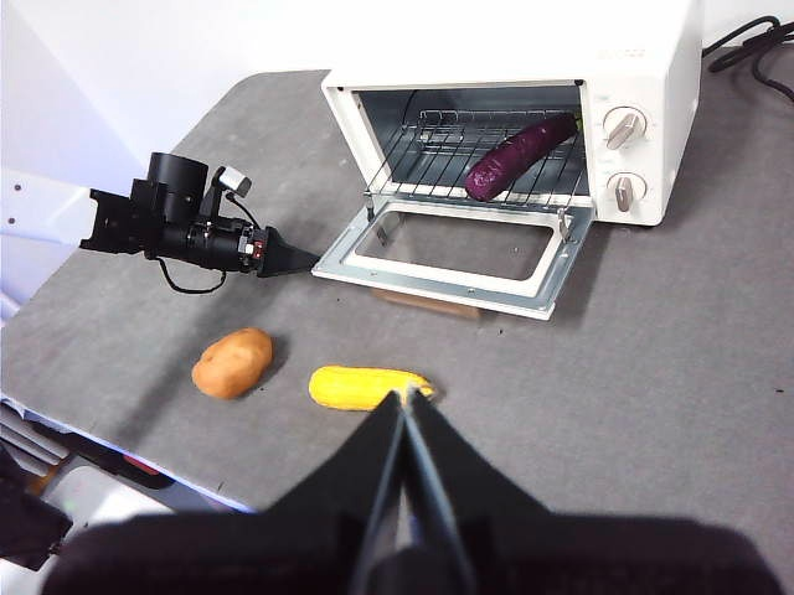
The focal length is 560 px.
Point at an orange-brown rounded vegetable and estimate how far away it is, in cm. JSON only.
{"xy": [233, 361], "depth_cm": 61.0}
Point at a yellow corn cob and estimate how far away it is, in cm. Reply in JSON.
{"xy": [366, 387], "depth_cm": 54.9}
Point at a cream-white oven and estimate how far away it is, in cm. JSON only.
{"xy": [646, 61], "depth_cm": 46.4}
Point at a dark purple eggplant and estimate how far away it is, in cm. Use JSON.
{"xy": [517, 155], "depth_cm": 57.5}
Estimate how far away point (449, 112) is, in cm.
75.5
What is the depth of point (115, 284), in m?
0.847
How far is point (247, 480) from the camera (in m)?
0.568
